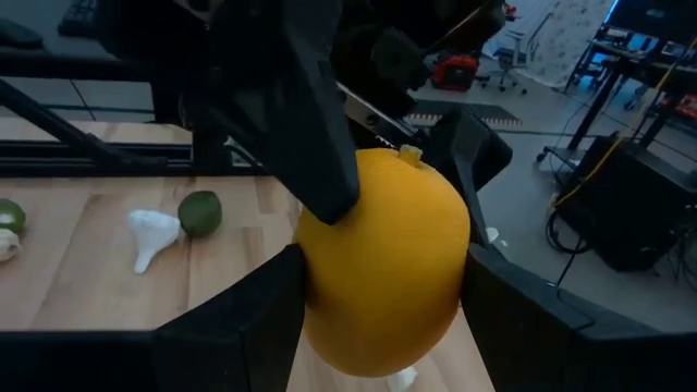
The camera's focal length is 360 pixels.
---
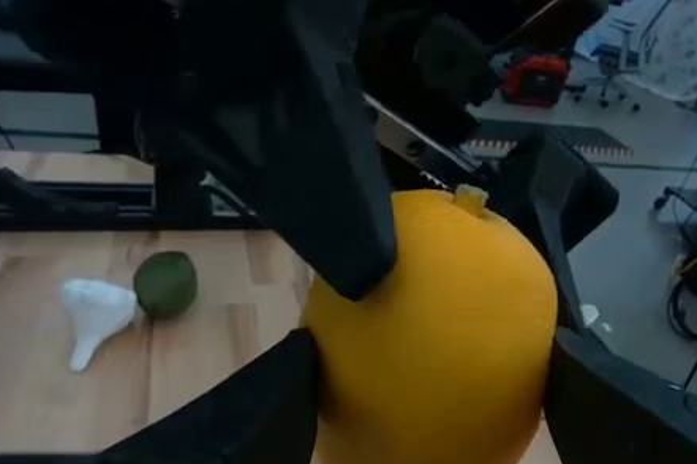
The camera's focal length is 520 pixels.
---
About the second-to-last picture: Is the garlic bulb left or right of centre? left
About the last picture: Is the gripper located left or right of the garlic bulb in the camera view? right
